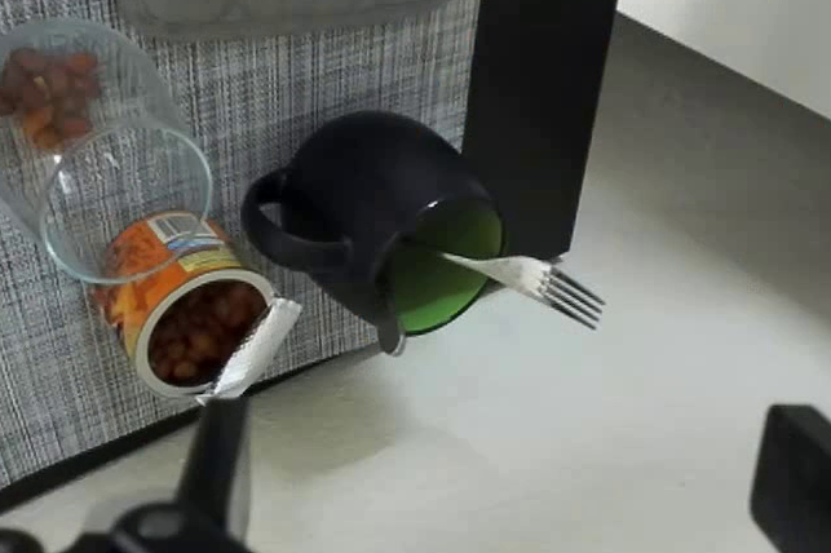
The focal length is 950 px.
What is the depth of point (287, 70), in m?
0.50
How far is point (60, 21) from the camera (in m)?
0.41
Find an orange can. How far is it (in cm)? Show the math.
Position in the image: (184, 313)
Opposite edges: (118, 237), (230, 356)
Span in the image = √((230 − 118)² + (356 − 237)²) = 163 px
True span ≈ 9.0 cm
Depth = focal length × true span / span in the image = 950 × 9.0 / 163 = 52.5 cm
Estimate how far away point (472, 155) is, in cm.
61.3
